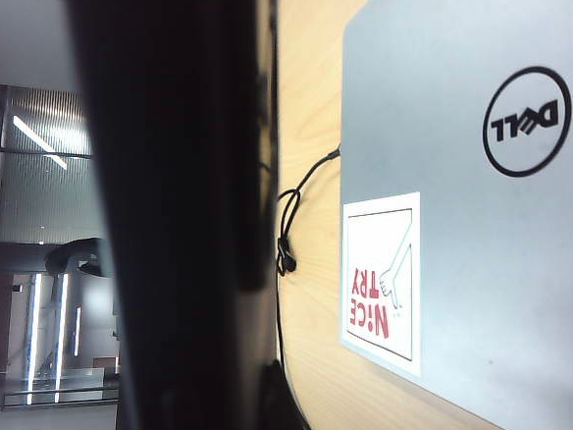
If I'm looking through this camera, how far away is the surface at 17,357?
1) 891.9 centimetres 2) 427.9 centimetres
2
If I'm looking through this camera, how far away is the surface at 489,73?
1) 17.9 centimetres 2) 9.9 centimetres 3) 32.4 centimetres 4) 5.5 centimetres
1
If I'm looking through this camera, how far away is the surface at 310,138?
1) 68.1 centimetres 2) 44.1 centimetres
2
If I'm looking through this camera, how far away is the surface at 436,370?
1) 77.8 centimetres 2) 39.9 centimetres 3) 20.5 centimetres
3
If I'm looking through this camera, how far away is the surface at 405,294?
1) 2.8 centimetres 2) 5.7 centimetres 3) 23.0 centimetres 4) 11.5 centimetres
3
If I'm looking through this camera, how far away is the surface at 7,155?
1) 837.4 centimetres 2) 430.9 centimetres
2
